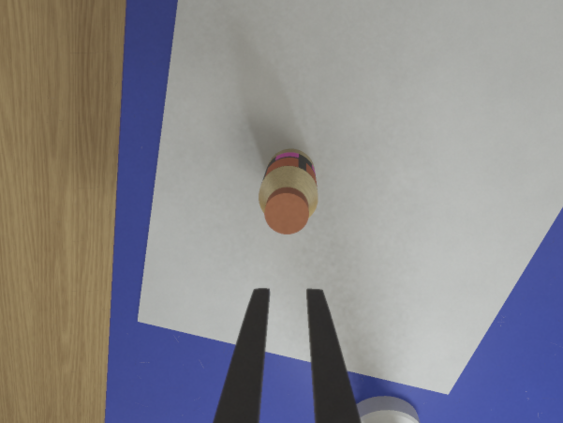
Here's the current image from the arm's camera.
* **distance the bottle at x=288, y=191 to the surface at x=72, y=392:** 1.537 m.
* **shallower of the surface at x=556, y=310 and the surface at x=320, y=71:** The surface at x=320, y=71.
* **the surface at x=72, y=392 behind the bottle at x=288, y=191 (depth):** 1.120 m.
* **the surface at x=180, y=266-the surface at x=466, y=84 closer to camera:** The surface at x=466, y=84.
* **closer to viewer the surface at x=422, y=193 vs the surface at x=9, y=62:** The surface at x=422, y=193.
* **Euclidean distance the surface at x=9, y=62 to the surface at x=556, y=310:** 1.220 m.
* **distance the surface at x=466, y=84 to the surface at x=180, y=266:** 0.317 m.
